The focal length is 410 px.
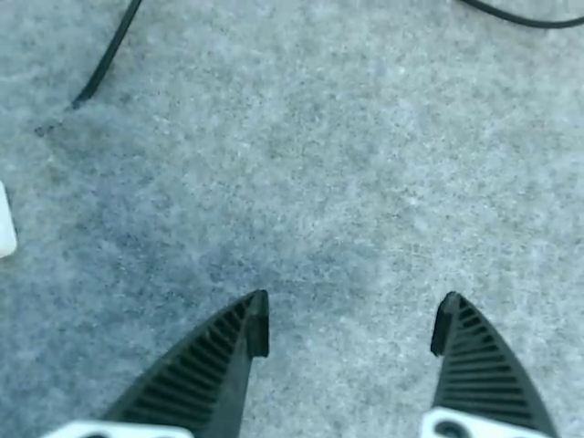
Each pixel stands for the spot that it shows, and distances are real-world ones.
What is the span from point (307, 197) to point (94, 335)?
9.6cm

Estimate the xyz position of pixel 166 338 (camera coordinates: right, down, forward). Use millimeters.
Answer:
(-45, 45, 153)

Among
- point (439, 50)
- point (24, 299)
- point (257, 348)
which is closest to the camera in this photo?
point (257, 348)

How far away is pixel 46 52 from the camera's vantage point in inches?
7.08

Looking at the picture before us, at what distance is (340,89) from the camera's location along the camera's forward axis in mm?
189

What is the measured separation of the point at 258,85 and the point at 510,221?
125 millimetres

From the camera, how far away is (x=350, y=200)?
6.88 inches

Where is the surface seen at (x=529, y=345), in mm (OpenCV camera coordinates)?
(96, 52, 165)

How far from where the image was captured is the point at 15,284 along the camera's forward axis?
0.503ft

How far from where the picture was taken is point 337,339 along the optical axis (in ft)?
0.521

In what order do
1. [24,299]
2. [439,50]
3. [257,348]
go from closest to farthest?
[257,348], [24,299], [439,50]

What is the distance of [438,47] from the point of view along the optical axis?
20.0 cm

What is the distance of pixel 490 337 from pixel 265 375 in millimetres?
84

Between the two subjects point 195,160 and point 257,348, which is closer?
point 257,348

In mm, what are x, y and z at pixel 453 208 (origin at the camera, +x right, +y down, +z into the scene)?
(71, -3, 179)

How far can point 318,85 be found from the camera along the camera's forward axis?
0.188 meters

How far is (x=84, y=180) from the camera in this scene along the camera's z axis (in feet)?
0.545

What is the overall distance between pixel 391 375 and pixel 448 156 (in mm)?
97

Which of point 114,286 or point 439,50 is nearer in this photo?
point 114,286

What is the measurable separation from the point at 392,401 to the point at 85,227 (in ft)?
0.440

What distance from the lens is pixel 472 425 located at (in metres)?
0.073

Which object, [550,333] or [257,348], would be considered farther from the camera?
[550,333]

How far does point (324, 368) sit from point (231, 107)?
11.4 centimetres
